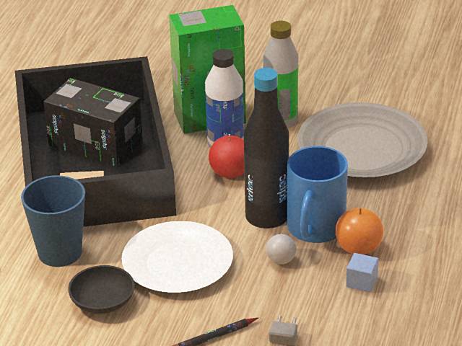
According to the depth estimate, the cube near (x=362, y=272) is 1.87 m from the camera.
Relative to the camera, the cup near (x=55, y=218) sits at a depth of 1.88 m.
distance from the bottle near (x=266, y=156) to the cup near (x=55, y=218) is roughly 0.29 m
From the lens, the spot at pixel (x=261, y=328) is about 1.84 m away.
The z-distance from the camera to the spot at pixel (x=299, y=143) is 2.12 m.
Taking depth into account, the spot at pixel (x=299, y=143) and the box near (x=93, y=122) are 0.30 m apart.
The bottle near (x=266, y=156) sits 1.92 m from the camera.
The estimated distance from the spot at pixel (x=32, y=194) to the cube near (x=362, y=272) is 0.44 m.
